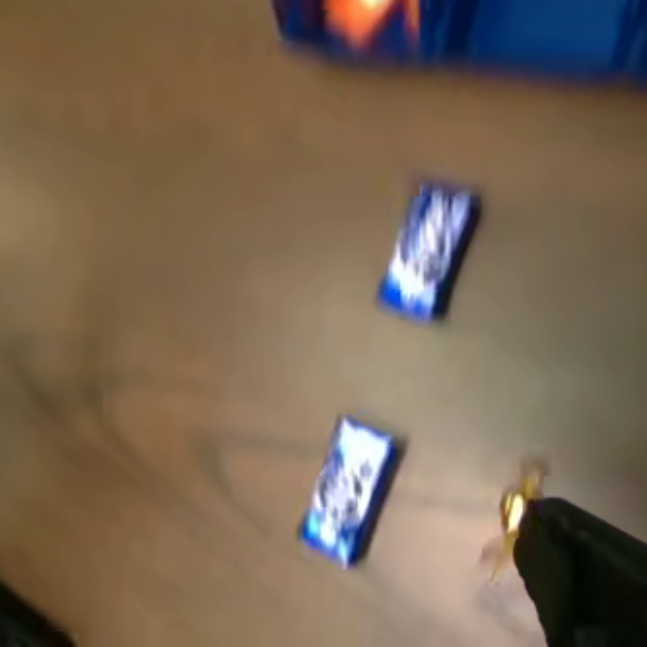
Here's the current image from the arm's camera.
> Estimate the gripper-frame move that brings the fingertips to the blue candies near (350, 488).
Right by 0.066 m; down by 0.194 m; forward by 0.200 m
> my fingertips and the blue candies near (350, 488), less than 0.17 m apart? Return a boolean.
False
